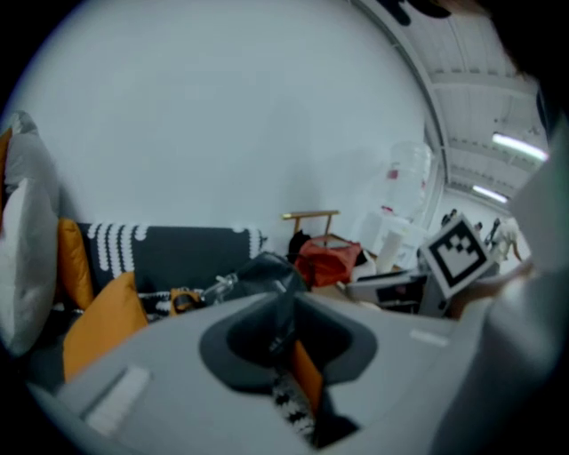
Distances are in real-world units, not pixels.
Calculate the distance from the point at column 222, row 289 to the point at column 212, row 283.
Answer: 18.3 cm.
What depth would a depth sensor at the camera report for the point at column 212, row 283?
Answer: 48.1 cm.
The point at column 402, row 207 — depth?
Answer: 61.9 cm.
I'm checking: the point at column 170, row 252 further than 80 cm from the camera? Answer yes or no.
Answer: No.
the depth at the point at column 375, row 267?
Answer: 41.7 cm.
So is the point at column 222, row 289 further from the camera than 62 cm, would you say? Answer yes or no.
Answer: No.
how far the point at column 375, row 267 from the point at column 170, row 252
Answer: 75.1 cm.
does the point at column 264, row 142 sit further than 90 cm away from the lens
Answer yes or no.
Answer: No.
